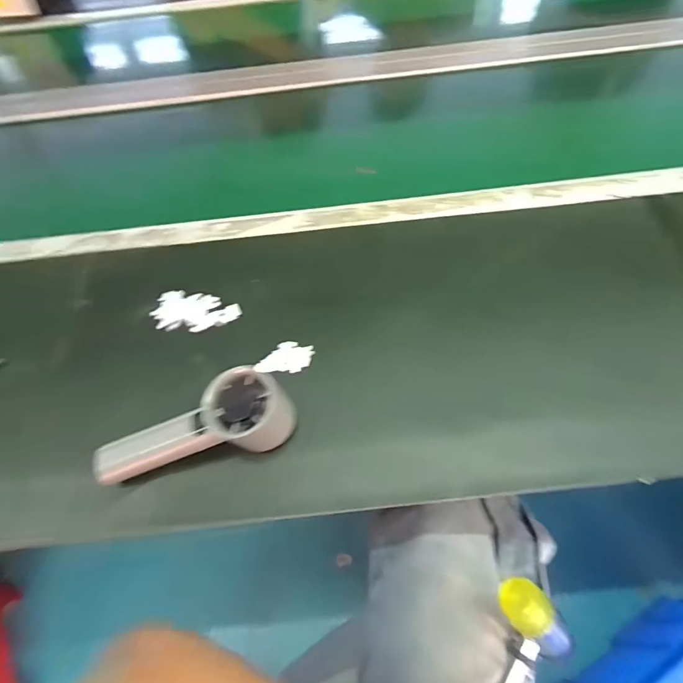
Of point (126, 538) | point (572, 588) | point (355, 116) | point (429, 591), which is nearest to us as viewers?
point (126, 538)

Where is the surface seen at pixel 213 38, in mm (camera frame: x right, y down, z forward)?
(-373, -887, 1245)

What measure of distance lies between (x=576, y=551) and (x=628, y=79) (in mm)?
1249

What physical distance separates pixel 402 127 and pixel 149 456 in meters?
1.283

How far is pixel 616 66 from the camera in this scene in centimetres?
116.5

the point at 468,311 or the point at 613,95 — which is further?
the point at 613,95

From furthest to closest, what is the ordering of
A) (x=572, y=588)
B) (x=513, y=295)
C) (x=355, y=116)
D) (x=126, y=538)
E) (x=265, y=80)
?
1. (x=355, y=116)
2. (x=265, y=80)
3. (x=572, y=588)
4. (x=513, y=295)
5. (x=126, y=538)

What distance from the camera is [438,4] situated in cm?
128.3

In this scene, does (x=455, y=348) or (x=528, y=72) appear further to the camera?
(x=528, y=72)

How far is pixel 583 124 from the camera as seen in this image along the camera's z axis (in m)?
1.282

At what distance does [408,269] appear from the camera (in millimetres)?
469

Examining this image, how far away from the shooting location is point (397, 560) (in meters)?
0.430

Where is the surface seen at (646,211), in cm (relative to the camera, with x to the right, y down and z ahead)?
(34.3, -14.6, 47.8)

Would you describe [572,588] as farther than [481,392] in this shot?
Yes

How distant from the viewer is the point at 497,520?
0.480 metres

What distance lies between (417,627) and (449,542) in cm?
8.0

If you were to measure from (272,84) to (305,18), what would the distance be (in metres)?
0.261

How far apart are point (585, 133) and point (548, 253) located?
1134 mm

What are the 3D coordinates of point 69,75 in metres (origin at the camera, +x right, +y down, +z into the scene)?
(-0.651, -0.637, 1.019)

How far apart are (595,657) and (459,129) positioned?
137.4 cm

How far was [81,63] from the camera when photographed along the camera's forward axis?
3.397ft

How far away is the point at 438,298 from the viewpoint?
0.471 metres

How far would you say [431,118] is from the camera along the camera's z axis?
130.7cm
